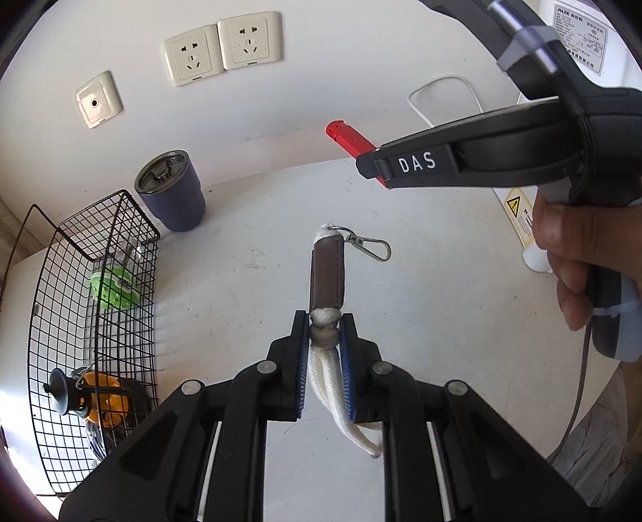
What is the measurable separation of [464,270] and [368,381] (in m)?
0.243

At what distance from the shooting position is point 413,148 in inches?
3.08

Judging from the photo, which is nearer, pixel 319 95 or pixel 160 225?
pixel 160 225

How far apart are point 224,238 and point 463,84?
53.6 centimetres

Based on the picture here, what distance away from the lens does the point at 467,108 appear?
1.329ft

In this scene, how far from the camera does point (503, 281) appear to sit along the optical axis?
0.819ft

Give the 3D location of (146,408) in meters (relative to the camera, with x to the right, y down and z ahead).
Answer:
(-0.190, 0.160, 0.181)

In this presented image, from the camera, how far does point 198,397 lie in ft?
0.200

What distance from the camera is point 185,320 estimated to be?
9.24 inches

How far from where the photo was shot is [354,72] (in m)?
0.321

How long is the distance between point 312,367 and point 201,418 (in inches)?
2.77

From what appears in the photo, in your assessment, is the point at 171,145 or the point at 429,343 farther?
the point at 171,145

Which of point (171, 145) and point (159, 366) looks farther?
point (171, 145)

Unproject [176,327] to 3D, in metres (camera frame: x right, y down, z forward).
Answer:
(-0.159, 0.073, 0.230)

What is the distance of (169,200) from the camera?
0.233 m

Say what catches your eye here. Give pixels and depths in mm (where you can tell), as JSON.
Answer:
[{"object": "green toy", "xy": [114, 283], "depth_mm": 203}, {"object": "orange toy", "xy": [106, 402]}, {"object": "black wire basket", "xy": [100, 257]}]

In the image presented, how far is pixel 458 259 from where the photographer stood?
0.874 feet

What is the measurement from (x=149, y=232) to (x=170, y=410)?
0.316 m
